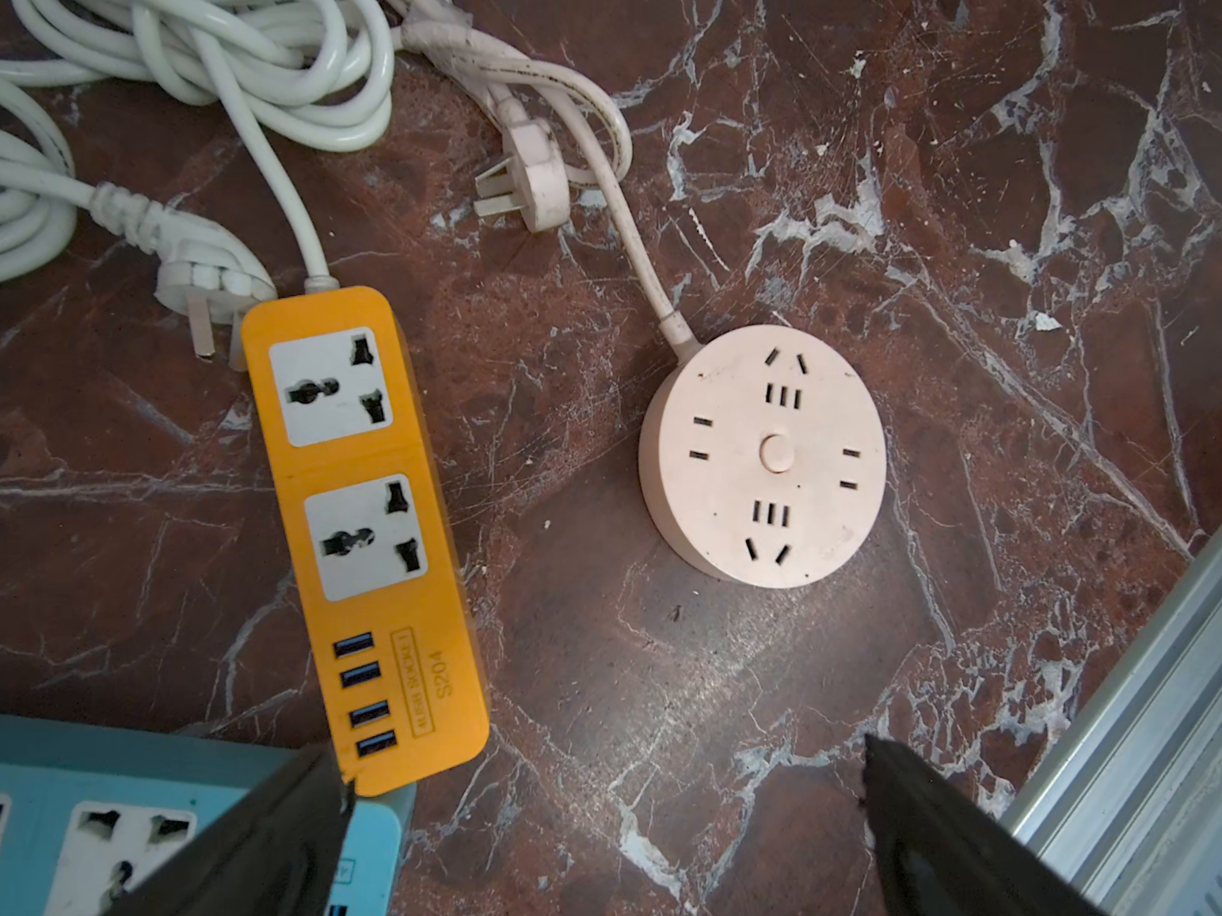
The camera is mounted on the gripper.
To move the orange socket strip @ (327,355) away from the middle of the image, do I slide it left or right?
Left
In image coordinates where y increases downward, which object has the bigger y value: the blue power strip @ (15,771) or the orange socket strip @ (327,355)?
The blue power strip
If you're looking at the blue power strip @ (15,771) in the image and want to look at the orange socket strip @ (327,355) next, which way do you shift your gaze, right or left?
Right
